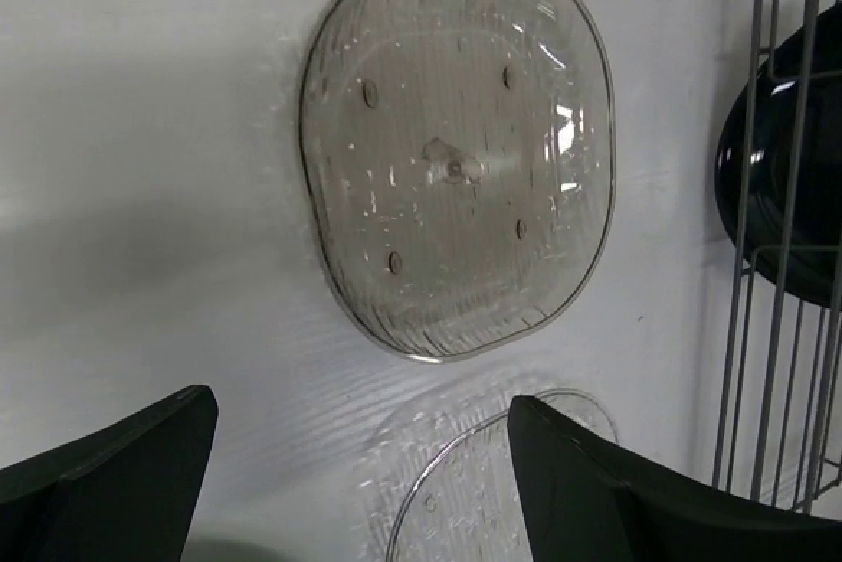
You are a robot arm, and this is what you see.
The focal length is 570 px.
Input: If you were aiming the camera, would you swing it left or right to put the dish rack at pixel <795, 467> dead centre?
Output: right
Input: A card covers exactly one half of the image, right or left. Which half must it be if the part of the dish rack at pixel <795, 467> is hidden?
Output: right
